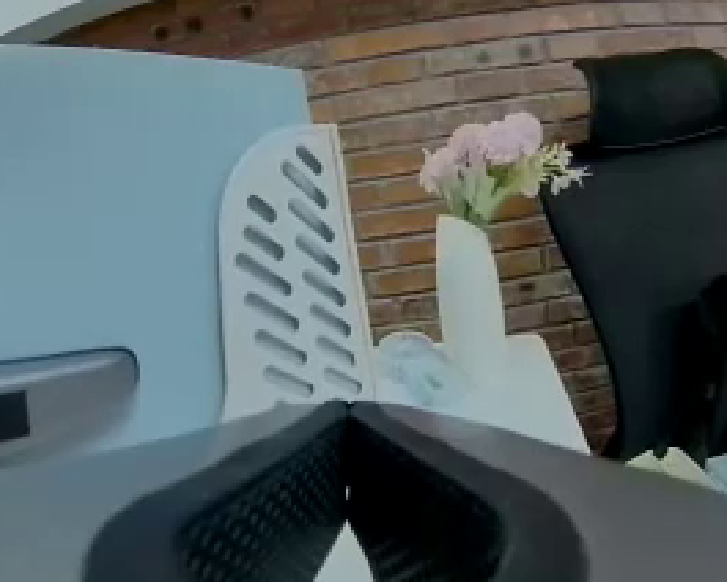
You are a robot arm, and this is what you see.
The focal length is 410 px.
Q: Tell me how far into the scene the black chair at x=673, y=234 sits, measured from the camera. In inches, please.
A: 21.9
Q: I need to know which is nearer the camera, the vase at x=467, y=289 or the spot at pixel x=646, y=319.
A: vase at x=467, y=289
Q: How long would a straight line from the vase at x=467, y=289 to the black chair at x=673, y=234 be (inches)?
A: 15.2
